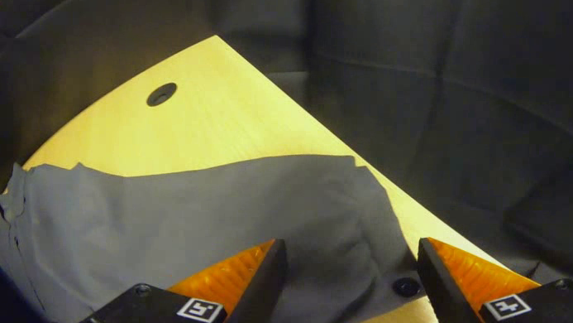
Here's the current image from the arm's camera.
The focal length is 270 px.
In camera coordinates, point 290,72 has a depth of 21.9 in.
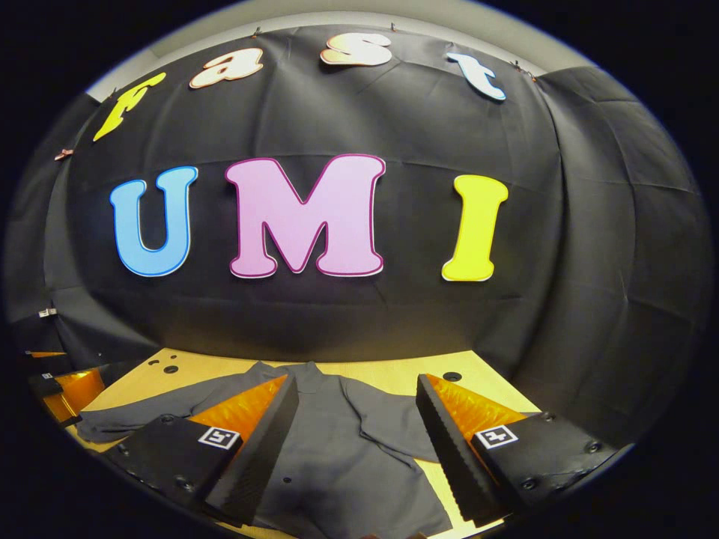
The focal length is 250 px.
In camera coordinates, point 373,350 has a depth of 25.7 in.
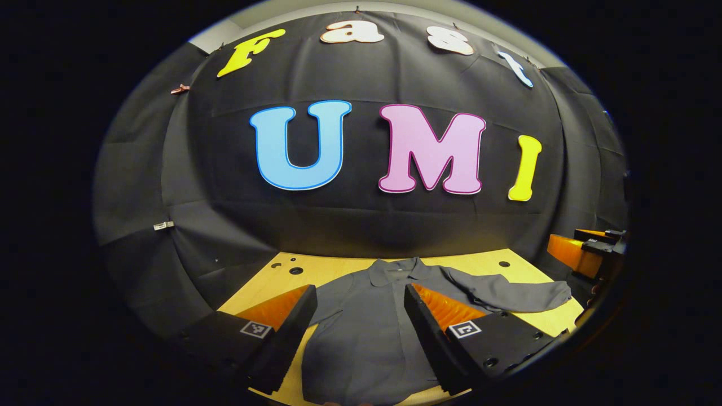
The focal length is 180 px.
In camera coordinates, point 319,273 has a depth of 22.5 in.
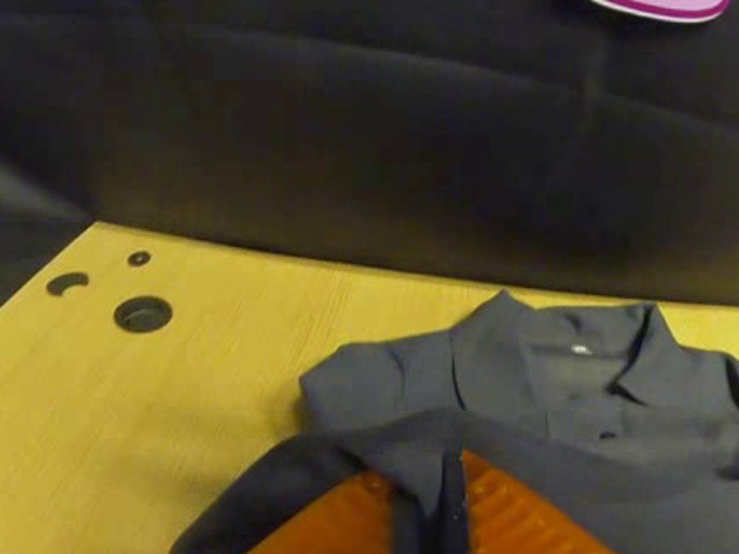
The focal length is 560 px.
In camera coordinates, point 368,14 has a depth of 12.5 in.
